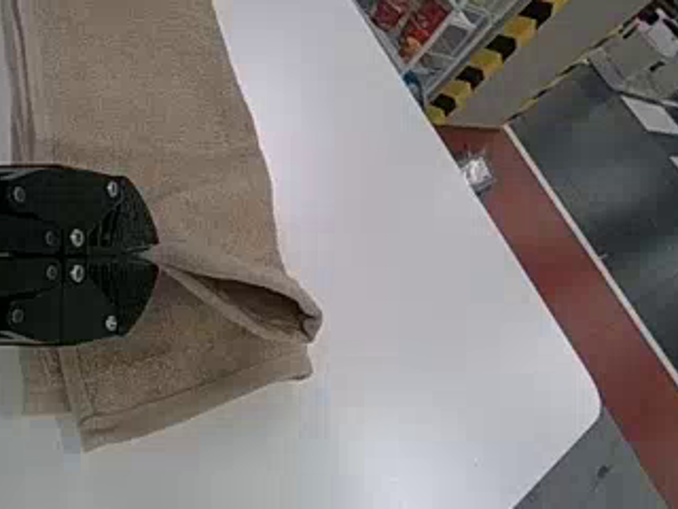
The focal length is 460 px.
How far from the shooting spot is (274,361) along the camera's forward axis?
0.31 m

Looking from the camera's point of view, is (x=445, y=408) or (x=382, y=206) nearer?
(x=445, y=408)

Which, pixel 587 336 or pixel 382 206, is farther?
pixel 587 336

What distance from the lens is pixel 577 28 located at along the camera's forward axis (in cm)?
231.6

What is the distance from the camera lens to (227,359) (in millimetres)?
298

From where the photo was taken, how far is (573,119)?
14.132 feet

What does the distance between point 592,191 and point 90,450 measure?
4.01 m

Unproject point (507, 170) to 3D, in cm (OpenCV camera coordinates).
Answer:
(105.2, -52.6, 294.4)

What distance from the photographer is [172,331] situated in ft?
0.94

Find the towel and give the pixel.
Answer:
(140, 117)

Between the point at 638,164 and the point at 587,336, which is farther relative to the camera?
the point at 638,164

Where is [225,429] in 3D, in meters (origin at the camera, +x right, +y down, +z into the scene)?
(-0.072, 0.110, 0.287)

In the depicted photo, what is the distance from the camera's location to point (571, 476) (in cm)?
175.8

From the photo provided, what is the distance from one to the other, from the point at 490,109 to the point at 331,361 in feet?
8.83

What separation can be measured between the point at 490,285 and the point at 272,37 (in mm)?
383

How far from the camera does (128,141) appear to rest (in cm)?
32.5

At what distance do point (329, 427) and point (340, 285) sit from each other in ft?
0.40

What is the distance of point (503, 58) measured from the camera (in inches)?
88.20
